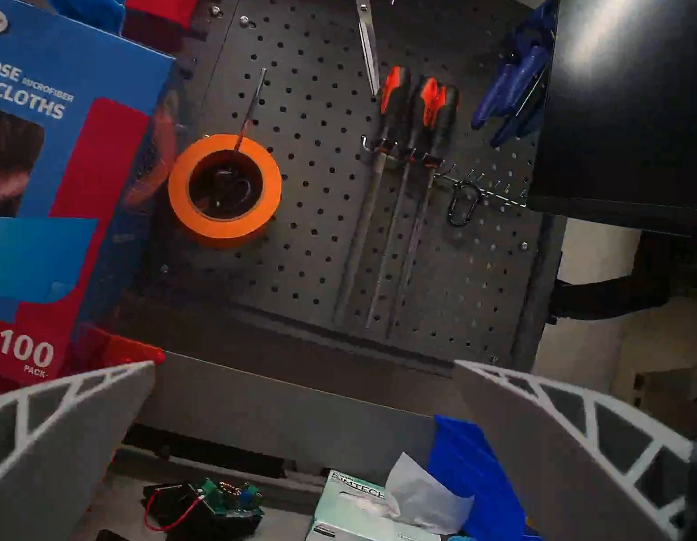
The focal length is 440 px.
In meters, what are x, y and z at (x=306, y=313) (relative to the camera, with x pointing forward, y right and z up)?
(0.499, -0.048, -0.050)

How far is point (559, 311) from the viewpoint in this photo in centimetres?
57.3

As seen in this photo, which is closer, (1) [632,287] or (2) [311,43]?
(1) [632,287]

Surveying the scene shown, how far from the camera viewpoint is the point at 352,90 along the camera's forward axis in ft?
1.68

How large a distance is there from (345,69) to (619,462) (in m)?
0.52

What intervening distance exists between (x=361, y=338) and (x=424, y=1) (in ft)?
1.43

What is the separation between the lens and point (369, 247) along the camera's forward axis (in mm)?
507

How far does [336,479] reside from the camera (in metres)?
0.46

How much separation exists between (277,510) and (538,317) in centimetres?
40.6

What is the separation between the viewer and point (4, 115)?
0.759 feet

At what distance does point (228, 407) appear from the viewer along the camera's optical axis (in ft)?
1.48

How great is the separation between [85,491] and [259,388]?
0.39 m

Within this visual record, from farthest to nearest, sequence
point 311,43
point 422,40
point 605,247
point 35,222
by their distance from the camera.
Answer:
1. point 605,247
2. point 422,40
3. point 311,43
4. point 35,222

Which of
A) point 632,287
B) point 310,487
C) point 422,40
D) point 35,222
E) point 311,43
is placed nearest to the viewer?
point 35,222

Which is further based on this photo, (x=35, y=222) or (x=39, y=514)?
(x=35, y=222)

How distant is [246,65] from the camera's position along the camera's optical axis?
477mm

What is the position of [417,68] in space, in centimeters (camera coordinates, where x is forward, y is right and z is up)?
(53.0, 8.9, 25.1)

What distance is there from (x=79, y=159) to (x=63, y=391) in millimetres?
224

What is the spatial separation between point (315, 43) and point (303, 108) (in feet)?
0.28

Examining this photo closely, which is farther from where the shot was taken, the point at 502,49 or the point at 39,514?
the point at 502,49

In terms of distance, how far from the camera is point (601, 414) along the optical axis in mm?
75

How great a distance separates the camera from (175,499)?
0.40 metres

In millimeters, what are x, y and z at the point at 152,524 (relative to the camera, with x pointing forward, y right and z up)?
(380, -182, -243)
